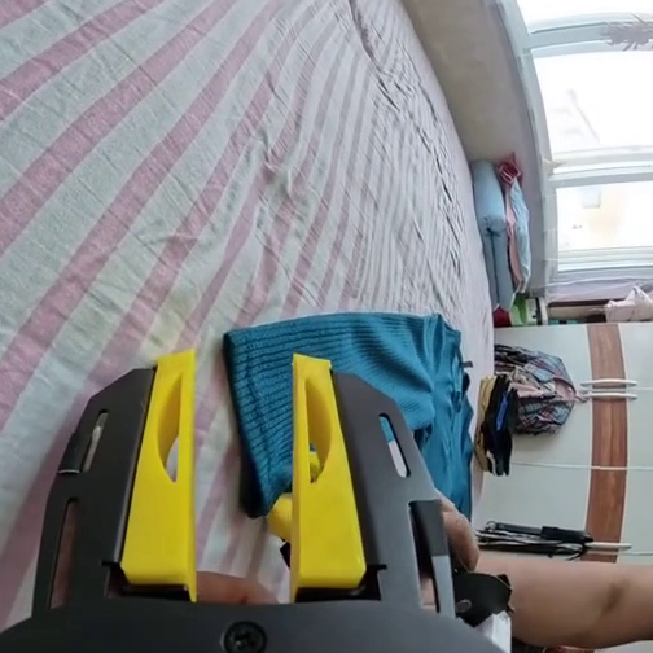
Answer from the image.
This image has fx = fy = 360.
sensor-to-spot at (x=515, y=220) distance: 1.8m.
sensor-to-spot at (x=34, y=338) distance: 0.1m.
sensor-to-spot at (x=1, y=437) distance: 0.1m.
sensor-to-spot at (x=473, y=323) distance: 1.4m.
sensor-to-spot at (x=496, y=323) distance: 2.9m.
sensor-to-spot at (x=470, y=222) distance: 1.5m.
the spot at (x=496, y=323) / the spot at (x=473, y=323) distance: 1.7m.
